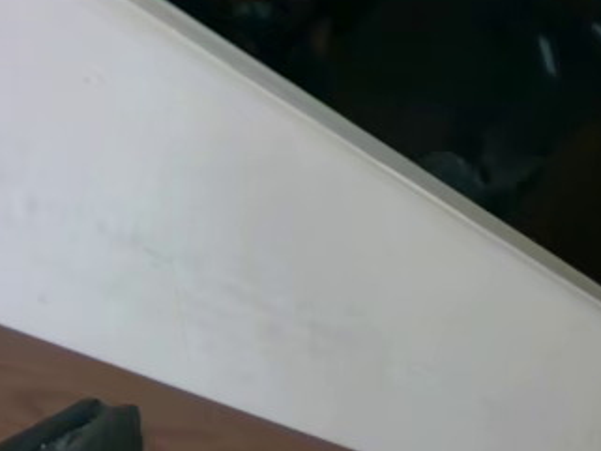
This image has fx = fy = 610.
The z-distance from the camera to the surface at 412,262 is 76.2 cm.
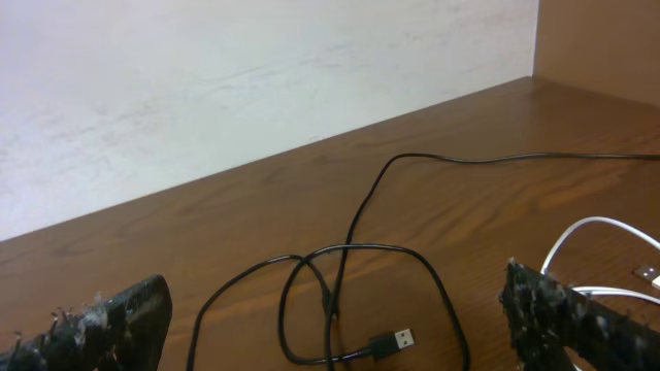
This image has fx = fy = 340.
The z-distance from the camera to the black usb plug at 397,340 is 25.5 cm.
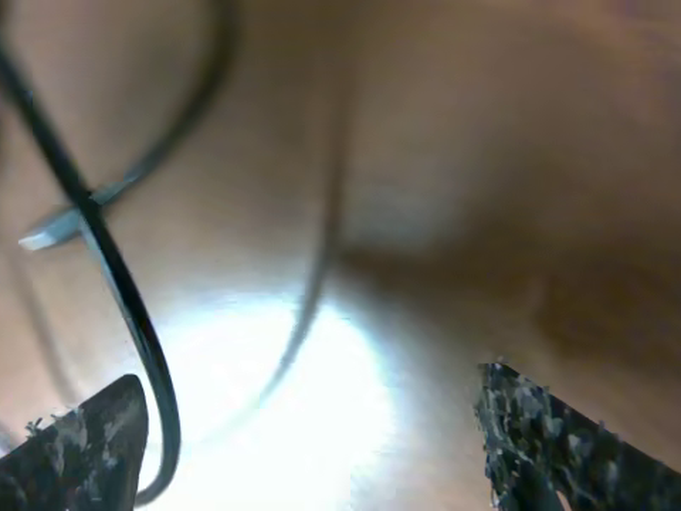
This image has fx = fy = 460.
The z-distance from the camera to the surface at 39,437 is 6.6 cm.
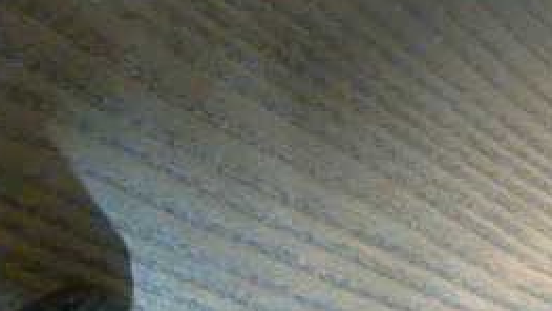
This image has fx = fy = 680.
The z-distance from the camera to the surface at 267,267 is 11.6 cm.
